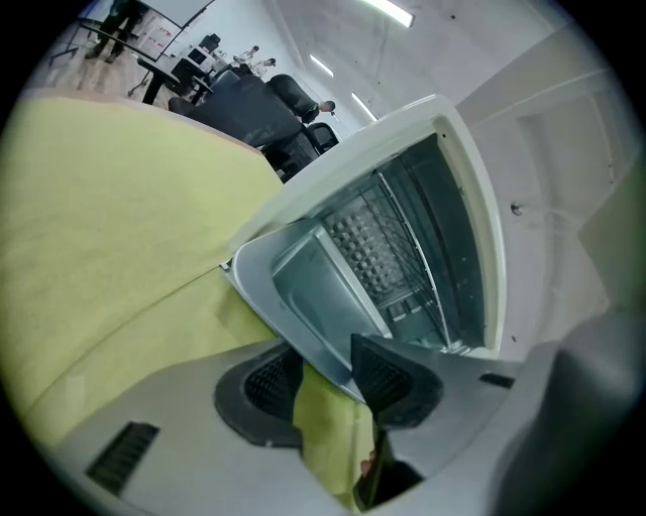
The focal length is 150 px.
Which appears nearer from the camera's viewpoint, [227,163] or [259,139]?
[227,163]

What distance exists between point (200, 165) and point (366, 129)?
0.848ft

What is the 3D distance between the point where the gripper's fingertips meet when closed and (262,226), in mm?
113

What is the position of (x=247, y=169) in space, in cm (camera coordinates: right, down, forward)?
(-19.4, -22.8, 32.6)

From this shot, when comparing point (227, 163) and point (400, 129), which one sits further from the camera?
point (227, 163)

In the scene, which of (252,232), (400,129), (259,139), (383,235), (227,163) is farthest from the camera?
(259,139)

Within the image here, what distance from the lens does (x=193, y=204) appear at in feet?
0.495

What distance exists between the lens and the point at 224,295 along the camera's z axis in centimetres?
14.0

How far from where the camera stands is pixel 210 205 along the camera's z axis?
0.176 m

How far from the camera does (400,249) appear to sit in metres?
0.382

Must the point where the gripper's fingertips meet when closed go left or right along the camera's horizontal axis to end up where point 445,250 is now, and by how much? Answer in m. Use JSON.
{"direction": "right", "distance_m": 0.167}

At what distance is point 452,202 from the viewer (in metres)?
0.128

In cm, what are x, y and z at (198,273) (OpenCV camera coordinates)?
(-12.5, 1.3, 12.5)

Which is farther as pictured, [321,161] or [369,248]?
[369,248]

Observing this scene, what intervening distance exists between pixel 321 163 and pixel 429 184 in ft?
0.417

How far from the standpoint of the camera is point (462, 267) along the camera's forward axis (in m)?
0.168

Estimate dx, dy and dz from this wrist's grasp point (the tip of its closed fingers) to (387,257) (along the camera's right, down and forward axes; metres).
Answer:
(0.159, -0.061, 0.286)

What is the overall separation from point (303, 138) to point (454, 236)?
1265 mm

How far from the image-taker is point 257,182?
0.338 metres

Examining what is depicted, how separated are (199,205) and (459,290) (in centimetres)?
40.3

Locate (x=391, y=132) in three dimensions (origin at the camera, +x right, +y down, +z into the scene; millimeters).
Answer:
(52, -101, 94)

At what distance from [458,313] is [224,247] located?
398mm

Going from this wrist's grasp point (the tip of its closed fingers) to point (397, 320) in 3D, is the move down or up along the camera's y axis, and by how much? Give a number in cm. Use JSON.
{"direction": "down", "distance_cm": 10.3}

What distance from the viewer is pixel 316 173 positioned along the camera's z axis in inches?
4.47

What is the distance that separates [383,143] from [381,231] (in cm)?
29.0

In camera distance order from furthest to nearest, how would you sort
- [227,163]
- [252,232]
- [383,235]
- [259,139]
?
[259,139] → [383,235] → [227,163] → [252,232]

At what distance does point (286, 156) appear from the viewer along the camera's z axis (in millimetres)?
1128
